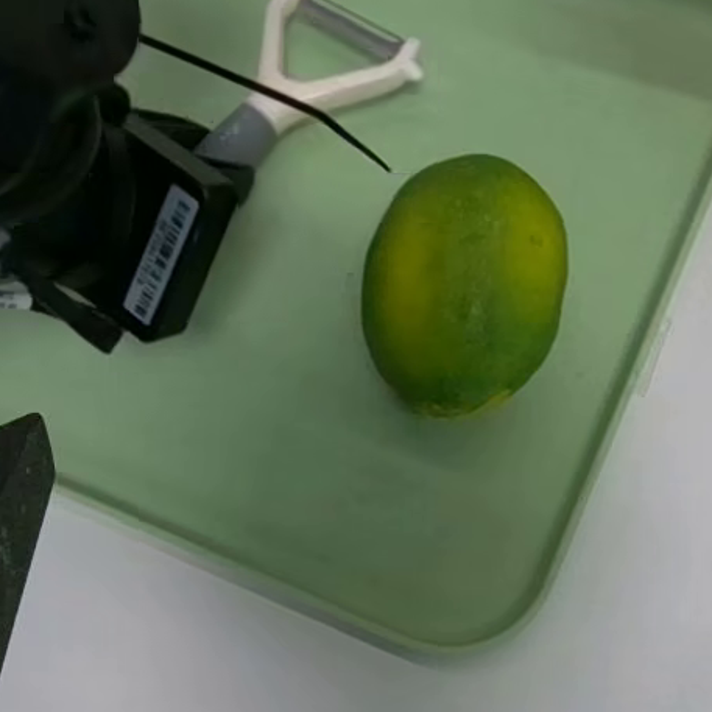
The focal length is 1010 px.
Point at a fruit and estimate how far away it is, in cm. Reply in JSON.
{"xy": [465, 282], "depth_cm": 29.3}
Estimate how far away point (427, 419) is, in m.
0.348
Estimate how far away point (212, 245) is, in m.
0.294
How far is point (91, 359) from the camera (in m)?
0.376
